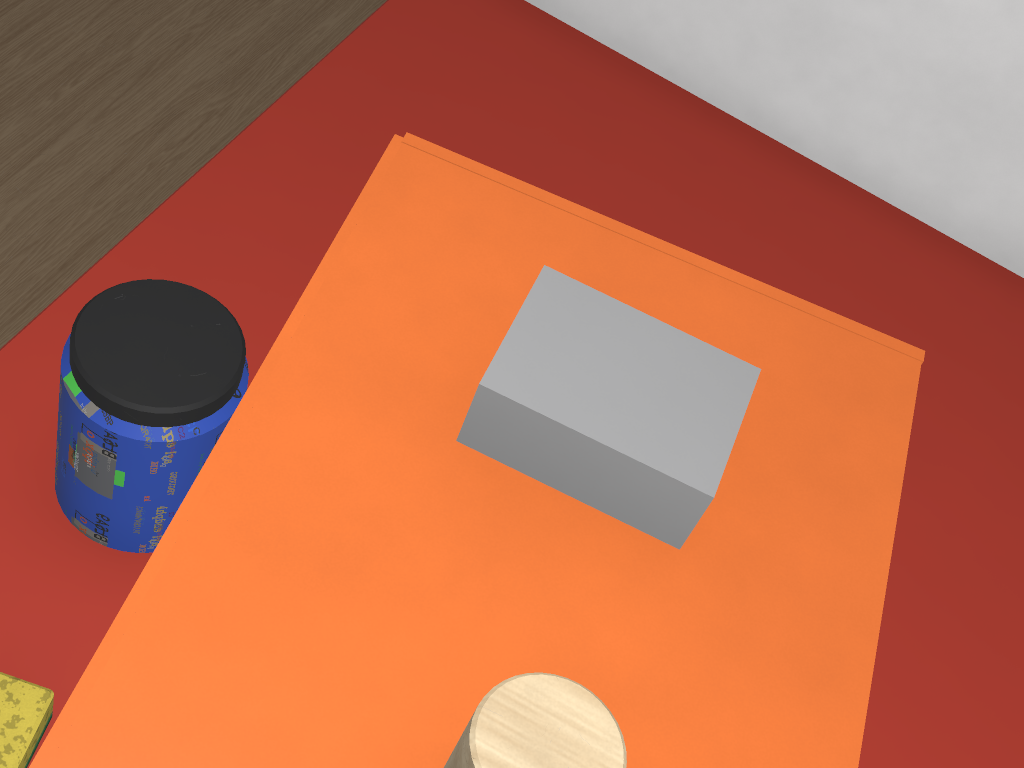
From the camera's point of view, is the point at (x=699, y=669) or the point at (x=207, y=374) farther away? The point at (x=207, y=374).
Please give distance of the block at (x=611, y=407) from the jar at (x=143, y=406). Approximately 315mm.
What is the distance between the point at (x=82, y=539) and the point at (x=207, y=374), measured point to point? Approximately 138mm.
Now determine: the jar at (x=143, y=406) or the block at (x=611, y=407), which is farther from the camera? The jar.
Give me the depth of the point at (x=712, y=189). Approximately 1093mm.
